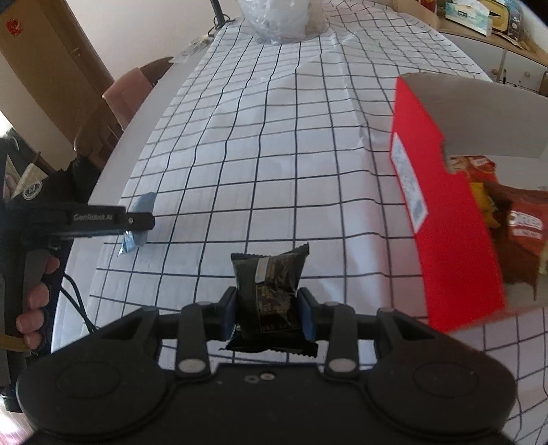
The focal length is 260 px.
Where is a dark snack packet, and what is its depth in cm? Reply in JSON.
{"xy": [267, 316], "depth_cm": 12.2}
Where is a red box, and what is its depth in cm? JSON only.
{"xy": [444, 115], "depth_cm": 20.5}
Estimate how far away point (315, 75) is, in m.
0.376
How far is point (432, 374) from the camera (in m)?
0.047
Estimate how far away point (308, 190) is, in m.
0.274
